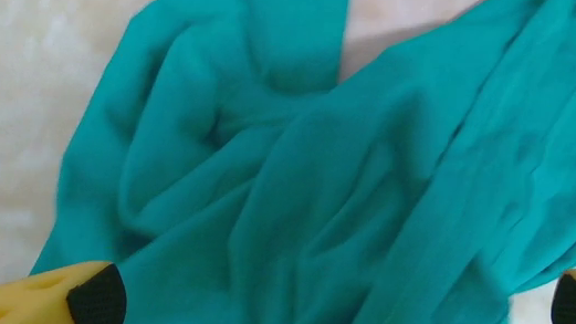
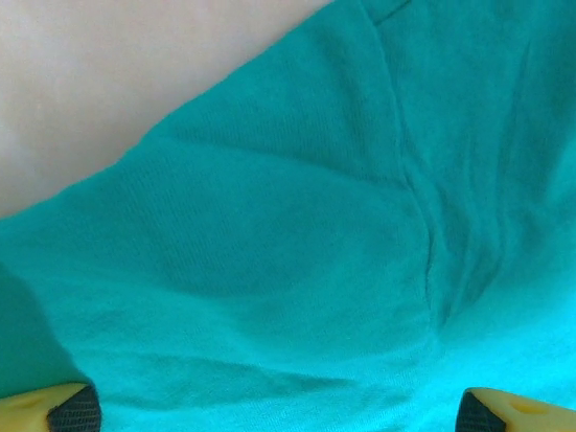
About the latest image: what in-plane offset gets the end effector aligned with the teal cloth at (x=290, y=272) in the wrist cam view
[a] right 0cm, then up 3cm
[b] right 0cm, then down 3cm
[a]
